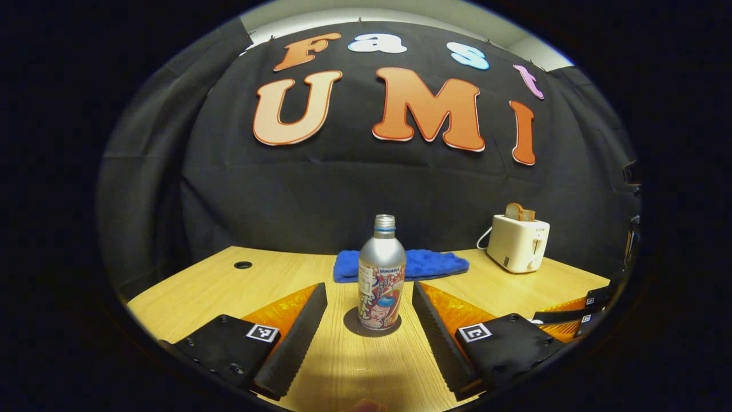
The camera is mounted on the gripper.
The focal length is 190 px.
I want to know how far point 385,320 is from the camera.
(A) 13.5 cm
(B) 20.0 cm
B
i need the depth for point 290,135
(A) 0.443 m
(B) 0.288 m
A
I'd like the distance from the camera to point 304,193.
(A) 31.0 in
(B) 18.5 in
B
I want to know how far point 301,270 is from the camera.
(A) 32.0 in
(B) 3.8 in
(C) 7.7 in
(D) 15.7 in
D
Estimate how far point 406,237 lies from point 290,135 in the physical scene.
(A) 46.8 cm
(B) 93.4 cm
A
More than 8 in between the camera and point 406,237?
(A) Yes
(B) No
A
